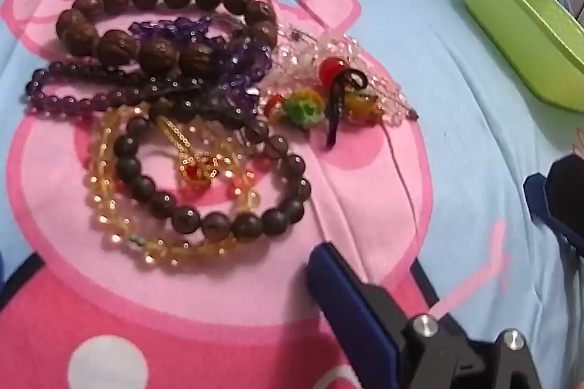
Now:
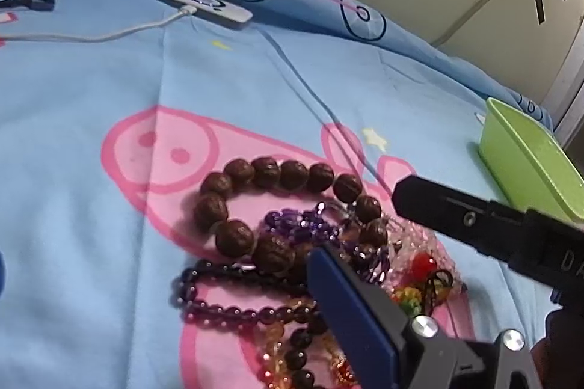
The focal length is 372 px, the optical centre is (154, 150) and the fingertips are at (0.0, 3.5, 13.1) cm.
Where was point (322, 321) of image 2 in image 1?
[163, 112]
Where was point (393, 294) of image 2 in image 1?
[281, 97]
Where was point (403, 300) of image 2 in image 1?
[290, 100]
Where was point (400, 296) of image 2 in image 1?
[288, 97]
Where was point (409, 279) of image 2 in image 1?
[314, 87]
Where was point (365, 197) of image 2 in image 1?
[253, 3]
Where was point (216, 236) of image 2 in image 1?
[66, 41]
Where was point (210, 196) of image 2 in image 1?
[71, 12]
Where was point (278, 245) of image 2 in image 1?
[122, 38]
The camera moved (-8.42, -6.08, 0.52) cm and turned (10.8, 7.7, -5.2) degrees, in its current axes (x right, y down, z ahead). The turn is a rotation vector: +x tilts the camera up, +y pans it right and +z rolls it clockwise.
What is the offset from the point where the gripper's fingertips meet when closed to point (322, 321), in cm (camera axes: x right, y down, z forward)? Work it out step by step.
Match in image 1: (163, 112)
Lens distortion: too large to triangulate
Depth ≈ 13.2 cm
Right of the camera ≈ 7.0 cm
Down from the camera ≈ 7.2 cm
Offset = (right, down, depth) - fingertips = (7.0, 7.2, 13.2) - (0.0, 3.5, 13.1) = (7.0, 3.7, 0.1) cm
Between the fingers? no
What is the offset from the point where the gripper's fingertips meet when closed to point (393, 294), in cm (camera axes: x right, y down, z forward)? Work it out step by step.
Match in image 1: (281, 97)
Lens distortion: too large to triangulate
Depth ≈ 14.4 cm
Right of the camera ≈ 11.7 cm
Down from the camera ≈ 7.1 cm
Offset = (right, down, depth) - fingertips = (11.7, 7.1, 14.4) - (0.0, 3.5, 13.1) = (11.7, 3.6, 1.3) cm
Between the fingers? no
